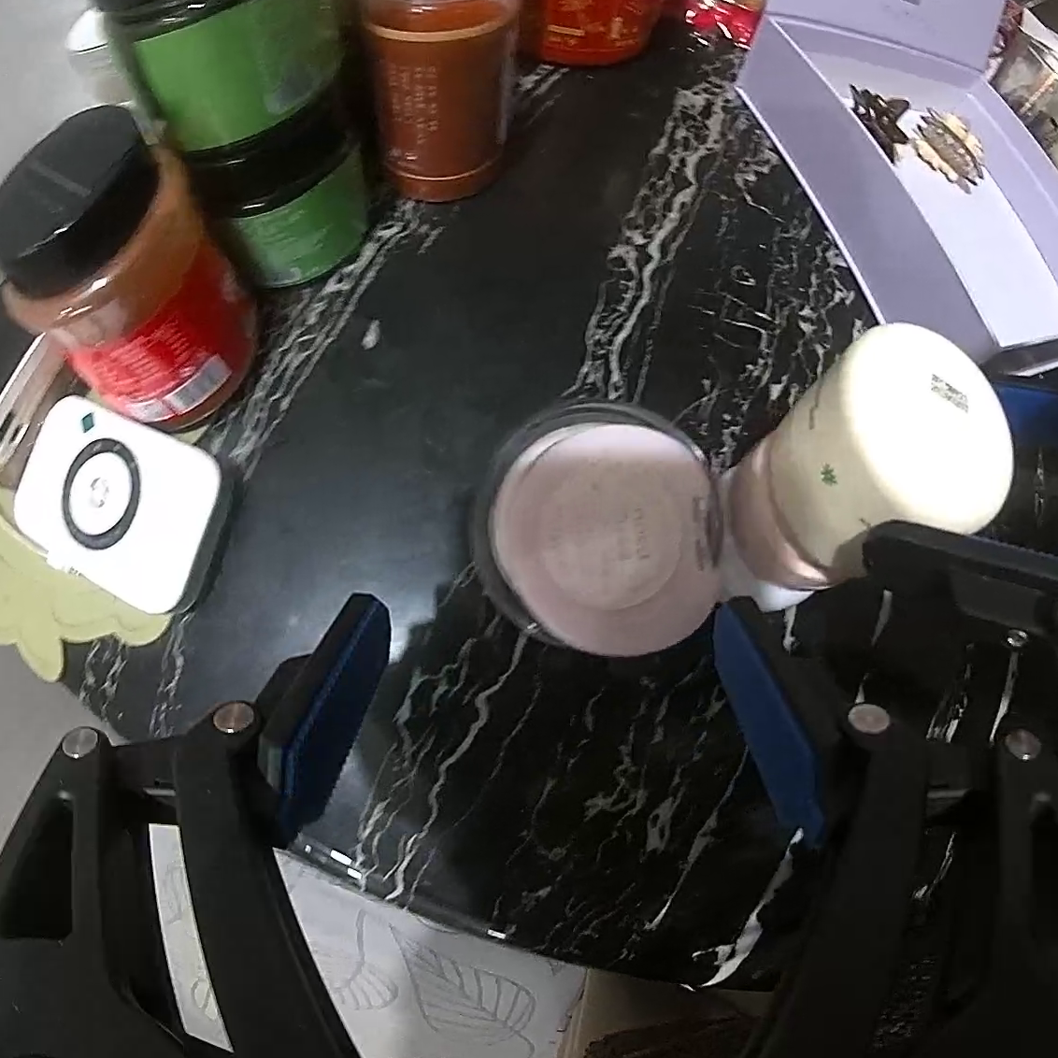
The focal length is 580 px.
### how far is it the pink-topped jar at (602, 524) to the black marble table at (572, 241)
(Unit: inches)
about 5.8 inches

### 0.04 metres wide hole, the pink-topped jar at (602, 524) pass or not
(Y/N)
N

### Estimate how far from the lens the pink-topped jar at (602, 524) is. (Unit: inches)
about 5.2 inches

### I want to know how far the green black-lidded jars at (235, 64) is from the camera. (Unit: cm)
about 11.1 centimetres

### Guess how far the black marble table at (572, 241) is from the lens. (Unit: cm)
about 23.5 centimetres

